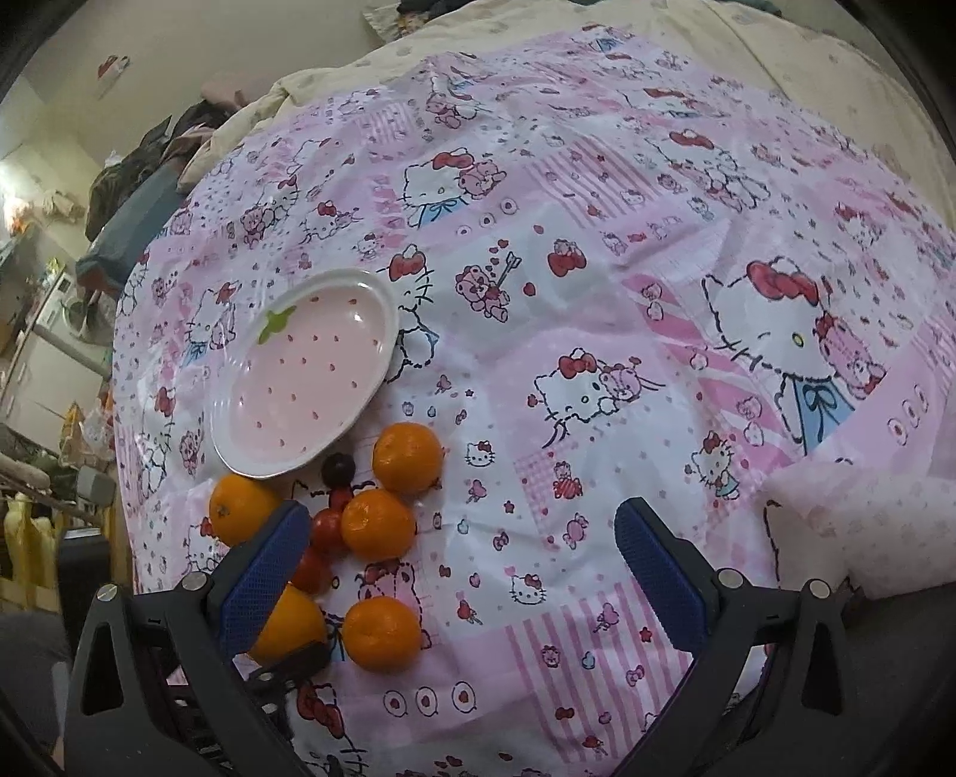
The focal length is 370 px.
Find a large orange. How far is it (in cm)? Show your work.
Position in the image: (406, 454)
Edges: (372, 458), (443, 458)
Apparent size = 443 − 372 = 71 px
Physical size ≈ 4.2 cm
Depth = focal length × physical size ÷ apparent size = 370 × 4.2 ÷ 71 = 21.9 cm
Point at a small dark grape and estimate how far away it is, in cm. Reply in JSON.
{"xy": [340, 465], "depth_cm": 23.6}
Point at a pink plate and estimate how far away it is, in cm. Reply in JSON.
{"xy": [310, 363], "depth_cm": 30.5}
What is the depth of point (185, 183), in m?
0.585
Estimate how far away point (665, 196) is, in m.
0.230
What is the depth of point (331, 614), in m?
0.198
